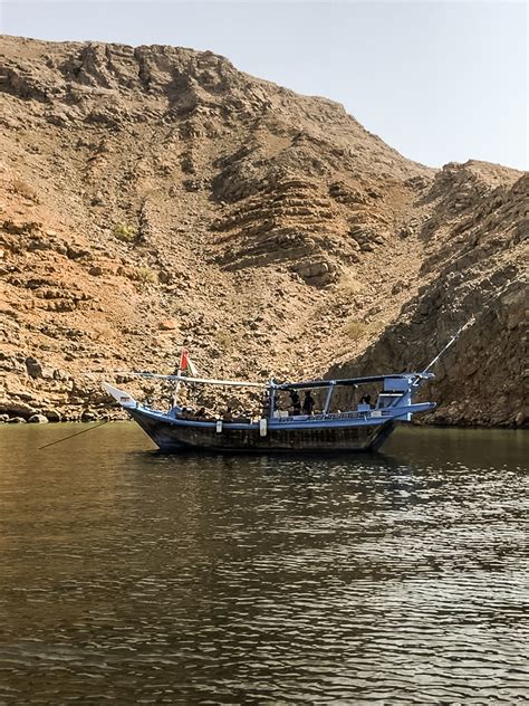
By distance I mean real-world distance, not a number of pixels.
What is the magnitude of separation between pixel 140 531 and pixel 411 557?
7561 millimetres

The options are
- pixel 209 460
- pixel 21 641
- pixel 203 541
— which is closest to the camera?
pixel 21 641

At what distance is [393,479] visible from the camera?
33.9 metres

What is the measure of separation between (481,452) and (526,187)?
42.7 meters

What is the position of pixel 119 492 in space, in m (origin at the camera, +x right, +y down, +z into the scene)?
(-5.17, 4.97, 30.72)

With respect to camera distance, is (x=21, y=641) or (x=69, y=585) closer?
(x=21, y=641)

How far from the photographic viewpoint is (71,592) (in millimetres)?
17156

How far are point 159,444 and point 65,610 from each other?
3285 centimetres

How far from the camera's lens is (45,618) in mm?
15523

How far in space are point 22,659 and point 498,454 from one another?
31.9 m

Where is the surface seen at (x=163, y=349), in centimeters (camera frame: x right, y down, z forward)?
(-928, -36, 7888)

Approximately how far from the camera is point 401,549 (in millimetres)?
21078

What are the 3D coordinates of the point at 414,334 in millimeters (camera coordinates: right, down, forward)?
(11851, -1454, 67750)

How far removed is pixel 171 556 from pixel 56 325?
59.9m

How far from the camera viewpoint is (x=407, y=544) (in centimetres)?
2162

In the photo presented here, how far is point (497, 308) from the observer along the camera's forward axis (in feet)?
203

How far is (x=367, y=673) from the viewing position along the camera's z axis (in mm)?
12914

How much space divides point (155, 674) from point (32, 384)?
60814 mm

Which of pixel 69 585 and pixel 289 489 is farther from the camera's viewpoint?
pixel 289 489

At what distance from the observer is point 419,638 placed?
14.4 meters

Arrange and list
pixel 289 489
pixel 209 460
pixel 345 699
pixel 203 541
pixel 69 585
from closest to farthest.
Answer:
pixel 345 699
pixel 69 585
pixel 203 541
pixel 289 489
pixel 209 460

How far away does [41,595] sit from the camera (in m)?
16.9

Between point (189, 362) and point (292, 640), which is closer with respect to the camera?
point (292, 640)
